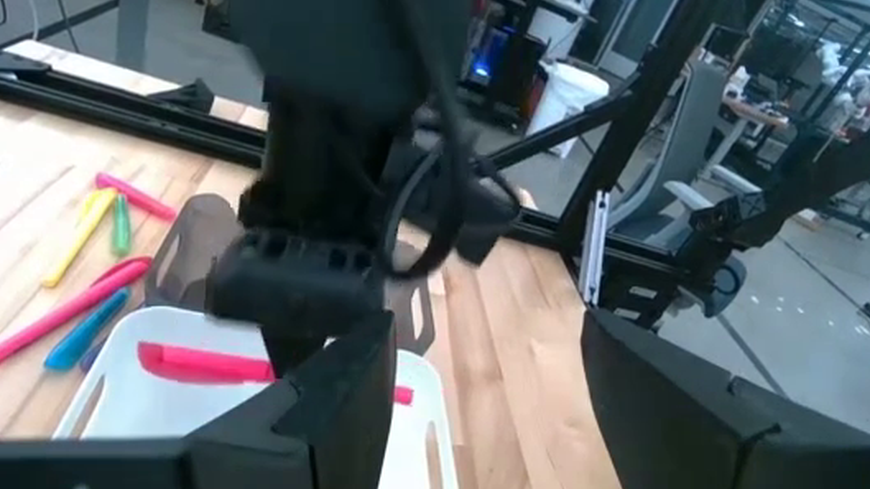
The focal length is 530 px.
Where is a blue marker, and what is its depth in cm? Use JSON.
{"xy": [76, 341], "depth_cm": 36.0}
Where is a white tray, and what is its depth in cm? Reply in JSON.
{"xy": [150, 405], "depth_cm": 33.4}
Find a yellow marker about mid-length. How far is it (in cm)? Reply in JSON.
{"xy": [102, 198], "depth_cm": 49.3}
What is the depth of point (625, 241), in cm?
84.3
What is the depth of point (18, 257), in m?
0.41
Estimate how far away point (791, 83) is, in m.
4.63
